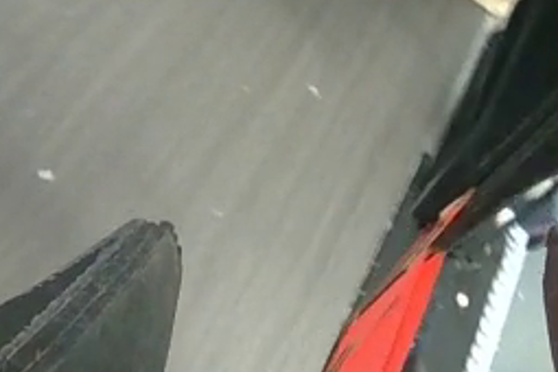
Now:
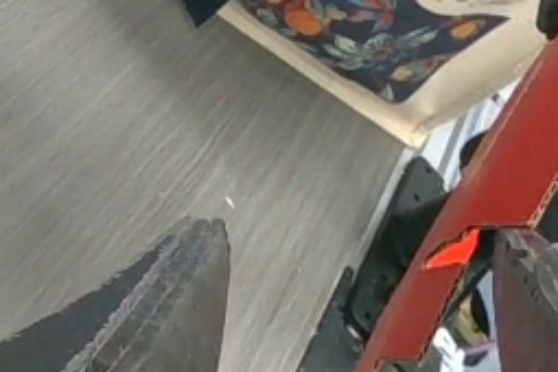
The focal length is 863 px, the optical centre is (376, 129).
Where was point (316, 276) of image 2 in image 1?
[394, 165]
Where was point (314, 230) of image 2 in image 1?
[394, 116]
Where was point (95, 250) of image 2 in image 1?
[183, 154]
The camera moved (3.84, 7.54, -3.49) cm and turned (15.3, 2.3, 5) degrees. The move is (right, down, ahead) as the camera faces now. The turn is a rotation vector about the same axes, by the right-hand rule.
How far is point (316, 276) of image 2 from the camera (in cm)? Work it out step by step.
In image 1: (394, 165)
Lens distortion: small
With the camera's turn undone = (394, 165) rotated by (-15.3, -2.3, -5) degrees = (373, 404)
Disparity in y = 404 - 276 = 128 px
Pixels from centre = 404 - 129 = 275 px
Depth = (focal length · move down - pixels from centre · move ahead) / disparity = (863 · 7.54 - 275 · (-3.49)) / 128 = (6507.02 - (-959.75)) / 128 = 7466.77 / 128 = 58.3 cm
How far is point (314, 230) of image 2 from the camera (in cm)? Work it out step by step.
In image 1: (394, 116)
Lens distortion: small
With the camera's turn undone = (394, 116) rotated by (-15.3, -2.3, -5) degrees = (368, 351)
Disparity in y = 351 - 230 = 121 px
Pixels from centre = 351 - 129 = 222 px
Depth = (focal length · move down - pixels from centre · move ahead) / disparity = (863 · 7.54 - 222 · (-3.49)) / 121 = (6507.02 - (-774.78)) / 121 = 7281.8 / 121 = 60.2 cm
